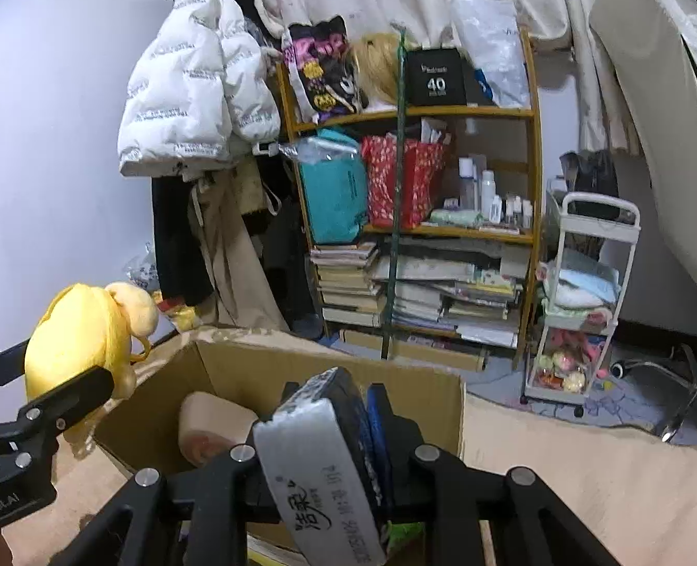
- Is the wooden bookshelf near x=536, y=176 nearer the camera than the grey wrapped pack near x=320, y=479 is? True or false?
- false
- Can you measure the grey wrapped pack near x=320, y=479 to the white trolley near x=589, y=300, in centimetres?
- 75.5 centimetres
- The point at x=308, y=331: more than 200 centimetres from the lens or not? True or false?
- false
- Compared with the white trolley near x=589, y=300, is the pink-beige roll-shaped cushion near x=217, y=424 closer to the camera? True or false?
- true
